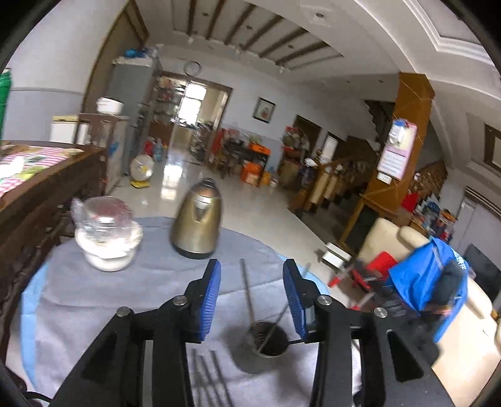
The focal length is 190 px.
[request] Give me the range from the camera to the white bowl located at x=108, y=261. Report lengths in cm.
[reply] Approx. 35.6 cm
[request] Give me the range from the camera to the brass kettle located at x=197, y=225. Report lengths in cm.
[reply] Approx. 53.1 cm
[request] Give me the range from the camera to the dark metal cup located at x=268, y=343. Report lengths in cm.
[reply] Approx. 29.7 cm
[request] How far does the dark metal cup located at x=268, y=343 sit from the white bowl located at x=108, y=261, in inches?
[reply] Approx. 15.5 in
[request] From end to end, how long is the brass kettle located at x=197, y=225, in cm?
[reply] Approx. 24.5 cm
